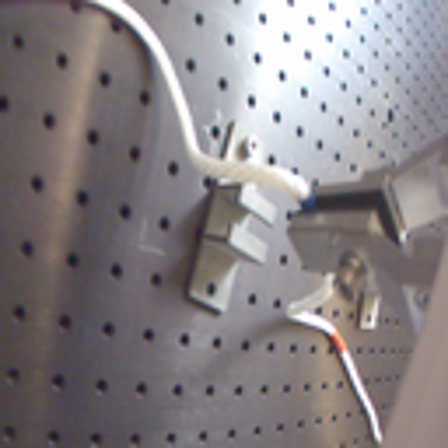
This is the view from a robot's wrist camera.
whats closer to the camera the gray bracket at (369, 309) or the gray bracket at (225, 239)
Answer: the gray bracket at (225, 239)
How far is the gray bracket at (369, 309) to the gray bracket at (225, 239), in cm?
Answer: about 19.5 cm
